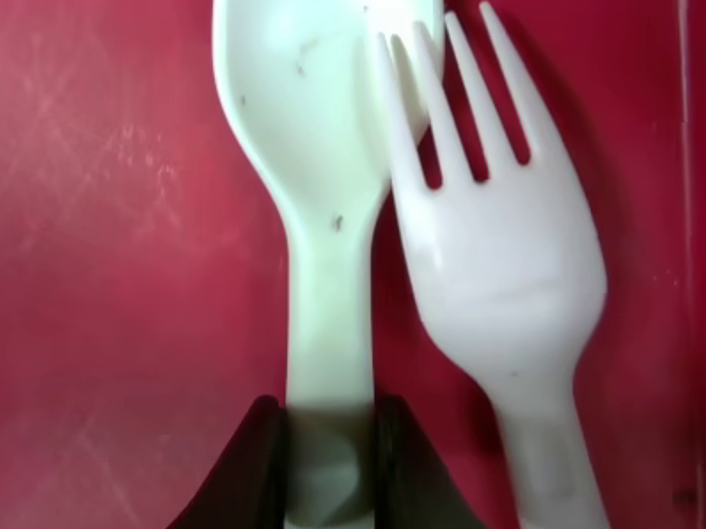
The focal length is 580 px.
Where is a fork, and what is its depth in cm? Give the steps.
Position in the image: (502, 251)
Endpoints: (415, 298), (600, 254)
Size in the image = √((600 − 415)² + (298 − 254)²) = 190 px
Real size ≈ 2.6 cm
Depth = focal length × real size ÷ size in the image = 580 × 2.6 ÷ 190 = 7.9 cm
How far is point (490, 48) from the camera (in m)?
0.084
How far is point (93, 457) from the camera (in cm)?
11.0
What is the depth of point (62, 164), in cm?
10.2
